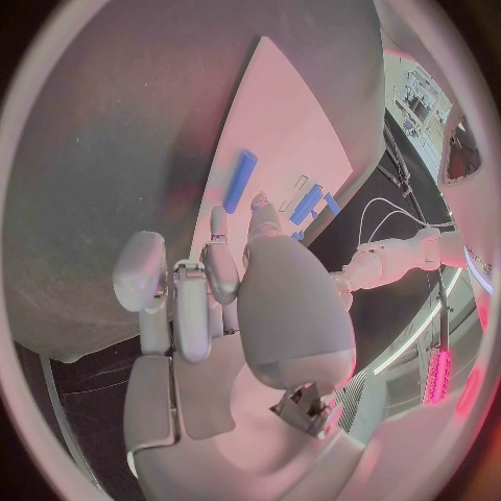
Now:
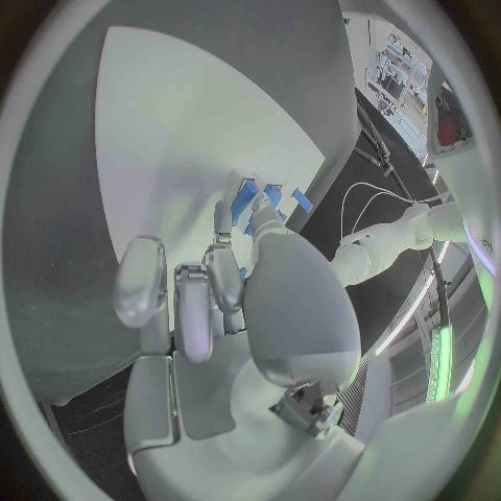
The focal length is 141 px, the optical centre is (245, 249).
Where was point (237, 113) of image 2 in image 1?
[309, 126]
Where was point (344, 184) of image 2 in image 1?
[366, 197]
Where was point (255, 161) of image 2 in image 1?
[309, 162]
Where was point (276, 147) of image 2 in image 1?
[323, 155]
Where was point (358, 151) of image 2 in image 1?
[381, 169]
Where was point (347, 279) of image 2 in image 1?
[359, 282]
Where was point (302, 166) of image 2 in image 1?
[335, 173]
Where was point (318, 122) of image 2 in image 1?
[353, 139]
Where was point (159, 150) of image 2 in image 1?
[263, 136]
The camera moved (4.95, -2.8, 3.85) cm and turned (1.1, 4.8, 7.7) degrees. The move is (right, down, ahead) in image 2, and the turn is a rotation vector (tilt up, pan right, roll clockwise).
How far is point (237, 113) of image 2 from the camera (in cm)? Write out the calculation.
Match in image 1: (309, 126)
Lens distortion: too large to triangulate
Depth ≈ 8.9 cm
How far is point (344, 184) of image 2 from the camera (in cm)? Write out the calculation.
Match in image 1: (366, 197)
Lens distortion: too large to triangulate
Depth ≈ 58.0 cm
